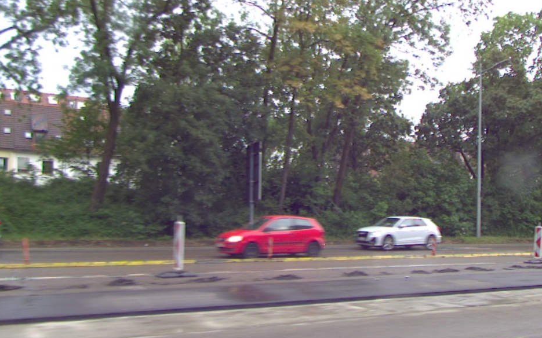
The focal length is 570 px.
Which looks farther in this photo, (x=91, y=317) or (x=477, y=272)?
(x=477, y=272)

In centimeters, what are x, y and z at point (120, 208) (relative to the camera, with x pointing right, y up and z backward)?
(-652, -166, -2505)

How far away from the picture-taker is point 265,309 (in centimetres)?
888

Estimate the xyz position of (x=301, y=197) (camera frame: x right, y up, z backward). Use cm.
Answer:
(157, -140, -2937)

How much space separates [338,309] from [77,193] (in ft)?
65.1

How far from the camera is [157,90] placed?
24.3 meters

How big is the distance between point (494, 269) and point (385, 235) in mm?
10504

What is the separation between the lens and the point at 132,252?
749 inches

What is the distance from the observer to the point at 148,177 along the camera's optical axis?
2557 cm

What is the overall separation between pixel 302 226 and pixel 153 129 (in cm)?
785

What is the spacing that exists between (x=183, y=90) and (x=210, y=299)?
14.6 metres

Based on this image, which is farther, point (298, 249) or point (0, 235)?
point (298, 249)

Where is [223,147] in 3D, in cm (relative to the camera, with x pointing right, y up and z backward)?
(-237, 99, -2922)

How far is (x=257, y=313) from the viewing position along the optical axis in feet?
27.5

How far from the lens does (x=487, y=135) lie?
33.7 meters

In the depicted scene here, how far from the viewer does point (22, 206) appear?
2433cm

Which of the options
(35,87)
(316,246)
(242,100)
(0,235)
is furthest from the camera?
(35,87)

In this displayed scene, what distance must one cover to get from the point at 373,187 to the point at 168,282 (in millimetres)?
24750

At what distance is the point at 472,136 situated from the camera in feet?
113

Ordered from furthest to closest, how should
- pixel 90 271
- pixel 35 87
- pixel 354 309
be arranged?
pixel 35 87
pixel 90 271
pixel 354 309

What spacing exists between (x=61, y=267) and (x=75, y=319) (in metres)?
6.59

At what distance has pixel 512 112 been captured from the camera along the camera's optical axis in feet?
113

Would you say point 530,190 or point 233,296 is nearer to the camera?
point 233,296
